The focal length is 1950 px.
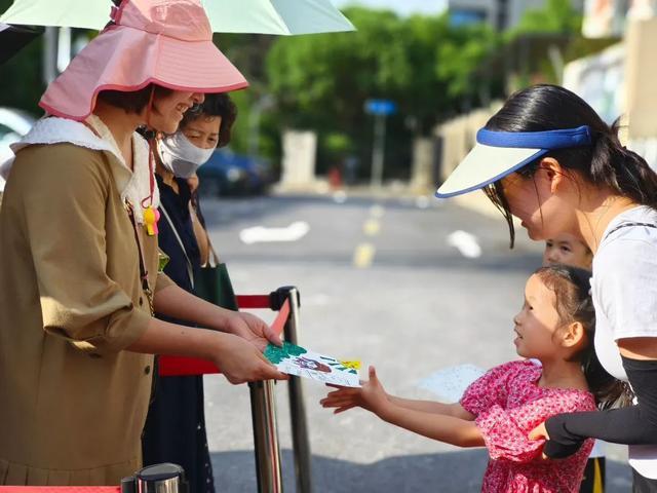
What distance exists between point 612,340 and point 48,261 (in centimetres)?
119

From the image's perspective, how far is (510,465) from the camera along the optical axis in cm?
508

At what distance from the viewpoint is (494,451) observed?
4.87 metres

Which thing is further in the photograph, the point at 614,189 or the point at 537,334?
the point at 537,334

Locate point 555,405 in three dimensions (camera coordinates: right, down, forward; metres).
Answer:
(0.57, 0.40, 4.87)

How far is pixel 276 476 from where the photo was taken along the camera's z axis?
17.0ft

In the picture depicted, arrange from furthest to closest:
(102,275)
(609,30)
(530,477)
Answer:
(609,30) > (530,477) > (102,275)

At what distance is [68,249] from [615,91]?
38.0 meters

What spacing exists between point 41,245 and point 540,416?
1.50 meters

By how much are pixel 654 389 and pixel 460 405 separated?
1509 mm

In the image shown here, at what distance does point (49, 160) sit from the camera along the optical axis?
405cm

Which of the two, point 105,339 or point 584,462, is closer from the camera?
point 105,339

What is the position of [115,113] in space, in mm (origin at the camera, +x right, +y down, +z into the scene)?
(-486, -303, 4453)

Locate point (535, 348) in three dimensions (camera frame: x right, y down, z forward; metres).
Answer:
(0.53, 0.26, 5.02)

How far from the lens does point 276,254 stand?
84.7ft

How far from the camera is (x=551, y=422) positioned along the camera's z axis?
4.51 m

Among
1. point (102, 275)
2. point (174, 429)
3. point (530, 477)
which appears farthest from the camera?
point (174, 429)

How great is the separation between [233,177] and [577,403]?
156 feet

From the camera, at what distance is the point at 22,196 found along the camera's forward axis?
13.2 feet

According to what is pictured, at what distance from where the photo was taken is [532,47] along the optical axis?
219 feet

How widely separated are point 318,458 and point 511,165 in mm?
5797

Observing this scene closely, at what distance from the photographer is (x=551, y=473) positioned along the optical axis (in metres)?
5.04

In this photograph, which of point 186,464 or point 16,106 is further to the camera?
point 16,106
